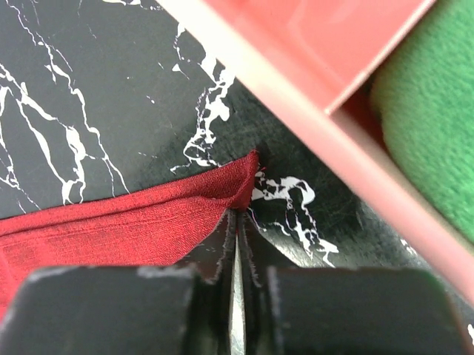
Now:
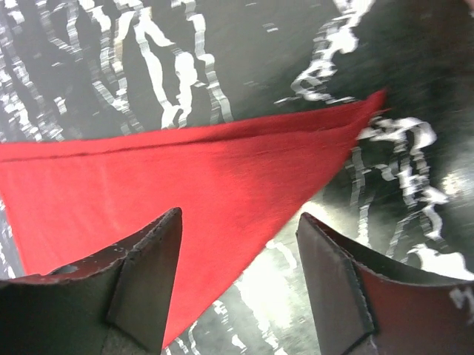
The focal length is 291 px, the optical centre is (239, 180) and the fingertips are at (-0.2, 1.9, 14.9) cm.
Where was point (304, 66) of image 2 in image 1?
[189, 134]
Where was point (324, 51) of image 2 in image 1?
[205, 119]
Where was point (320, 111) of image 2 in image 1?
[209, 172]
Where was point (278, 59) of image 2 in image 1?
[162, 129]
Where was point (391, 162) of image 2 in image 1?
[285, 219]
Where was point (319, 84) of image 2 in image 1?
[203, 152]
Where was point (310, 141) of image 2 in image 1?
[211, 203]
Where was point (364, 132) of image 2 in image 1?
[257, 191]
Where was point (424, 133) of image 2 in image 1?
[304, 191]
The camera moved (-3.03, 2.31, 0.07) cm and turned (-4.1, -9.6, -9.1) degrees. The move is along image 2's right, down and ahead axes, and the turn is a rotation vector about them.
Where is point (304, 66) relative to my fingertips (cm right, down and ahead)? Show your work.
Same point in image 1: (189, 134)
Lens distortion: small
With the camera's turn undone = (189, 134) rotated by (4.1, 9.6, 9.1) degrees = (247, 110)
Shift in x = 247 − 304 = -57 px
Pixels from centre = 247 − 239 = 8 px
Depth = (focal length × move right − pixels from centre × move ahead) ÷ shift = (291 × (-3.03) − 8 × 0.07) ÷ (-57) = (-881.73 − 0.56) ÷ (-57) = -882.29 ÷ (-57) = 15.5 cm
Right of the camera = (x − centre x) × depth ÷ focal length = (304 − 239) × 15.5 ÷ 291 = 3.5 cm
Down from the camera = (y − centre y) × depth ÷ focal length = (66 − 180) × 15.5 ÷ 291 = -6.1 cm
Offset = (right, down, depth) − fingertips = (3.5, -6.1, 15.5) − (-0.2, 1.9, 14.9) = (3.7, -8.0, 0.6) cm
Between the fingers? no
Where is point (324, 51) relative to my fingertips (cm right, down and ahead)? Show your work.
Same point in image 1: (205, 119)
Lens distortion: small
With the camera's turn undone = (205, 119) rotated by (4.1, 9.6, 9.1) degrees = (265, 96)
Shift in x = 265 − 324 = -59 px
Pixels from centre = 265 − 239 = 26 px
Depth = (focal length × move right − pixels from centre × move ahead) ÷ shift = (291 × (-3.03) − 26 × 0.07) ÷ (-59) = (-881.73 − 1.82) ÷ (-59) = -883.55 ÷ (-59) = 15.0 cm
Right of the camera = (x − centre x) × depth ÷ focal length = (324 − 239) × 15.0 ÷ 291 = 4.4 cm
Down from the camera = (y − centre y) × depth ÷ focal length = (51 − 180) × 15.0 ÷ 291 = -6.6 cm
Offset = (right, down, depth) − fingertips = (4.4, -6.6, 15.0) − (-0.2, 1.9, 14.9) = (4.6, -8.5, 0.1) cm
Between the fingers? no
